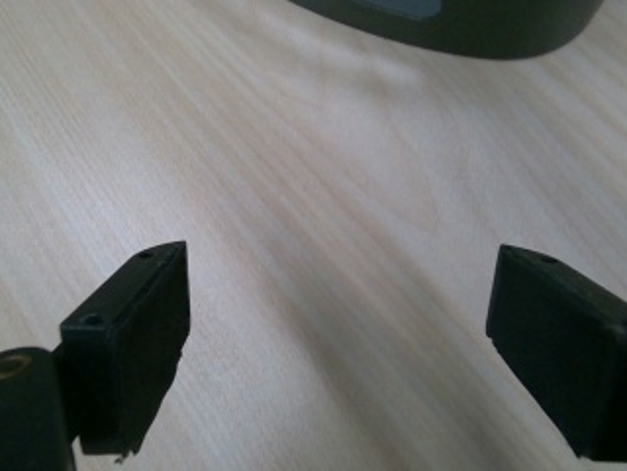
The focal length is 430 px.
* **distant one of point column 600, row 38, point column 126, row 309:** point column 600, row 38
* **point column 191, row 156 depth (cm):** 14.9
* **point column 437, row 373 depth (from camera) (cm):** 13.4
* **estimated depth of point column 106, row 434 (cm):** 6.6
